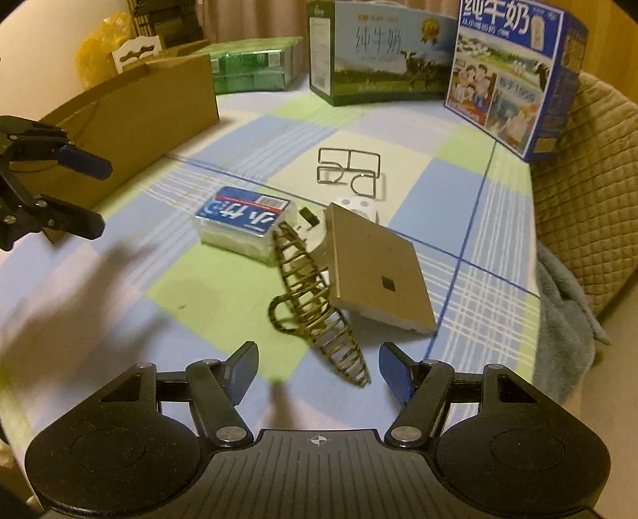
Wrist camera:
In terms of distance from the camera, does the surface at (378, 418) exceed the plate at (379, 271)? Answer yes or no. No
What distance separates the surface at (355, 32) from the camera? Approx. 14.5 in
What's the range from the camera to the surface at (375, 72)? Approx. 17.3 in
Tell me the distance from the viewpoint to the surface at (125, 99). Approx. 11.0 in
